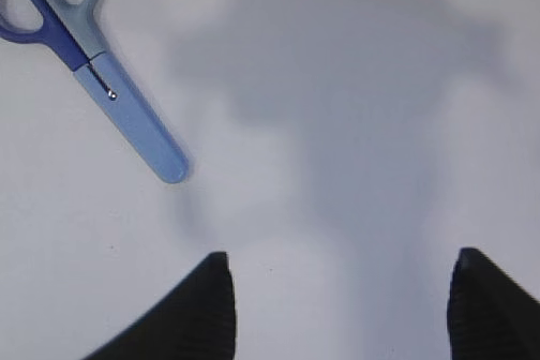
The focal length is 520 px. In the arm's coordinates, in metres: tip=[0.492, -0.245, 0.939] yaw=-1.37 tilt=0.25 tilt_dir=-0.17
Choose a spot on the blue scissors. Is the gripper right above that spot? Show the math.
Blue scissors: pixel (70, 32)
Where the gripper would land: (307, 149)
Error right in the image ≈ -0.108 m
Error up in the image ≈ 0.057 m
Image right, in the arm's axes = (cos(yaw), sin(yaw)) = (cos(-1.37), sin(-1.37)) = (0.199, -0.980)
Image up, in the arm's axes = (-sin(yaw), cos(yaw)) = (0.980, 0.199)
Move = error right × image right + error up × image up = -0.108 × (0.199, -0.980) + 0.057 × (0.980, 0.199) = (0.034, 0.117) m
New position = tip + move = (0.492, -0.245) + (0.034, 0.117) = (0.526, -0.128) m
Distance to move = √(0.034² + 0.117²) = 0.122 m
Lined up (within 0.02 m)? 0.122 ≥ 0.02, so no
